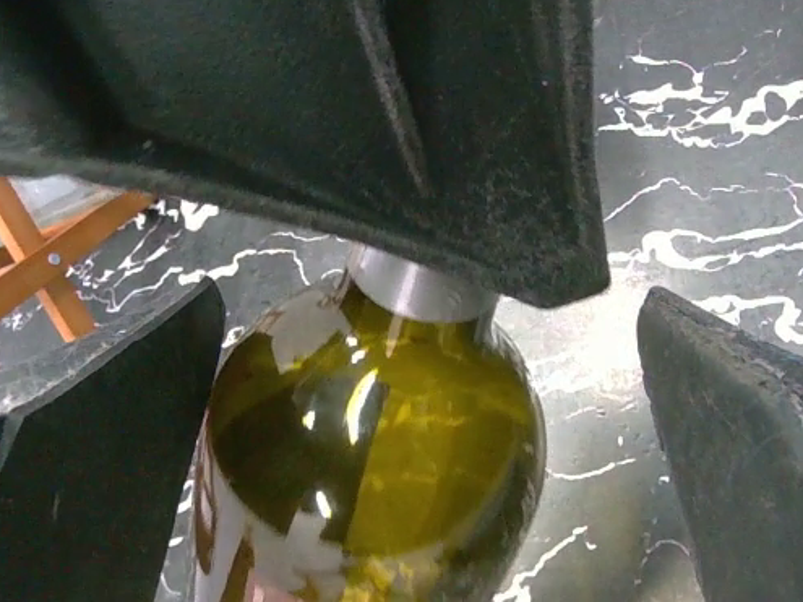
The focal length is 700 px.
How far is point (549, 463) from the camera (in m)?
0.345
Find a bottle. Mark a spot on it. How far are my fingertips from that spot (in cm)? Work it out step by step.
Where the fingertips would meet: pixel (425, 303), depth ~ 14.9 cm
Bottle: pixel (370, 460), depth ~ 12.0 cm
Forward = object depth - fingertip depth = 12.0 - 14.9 = -2.9 cm
Right of the fingertips ~ -0.9 cm
Down from the fingertips ~ 2.3 cm
Total distance = sqrt(forward**2 + right**2 + down**2) = sqrt((-2.9)**2 + (-0.9)**2 + 2.3**2) = 3.8 cm
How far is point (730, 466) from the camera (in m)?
0.104
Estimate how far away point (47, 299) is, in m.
0.433
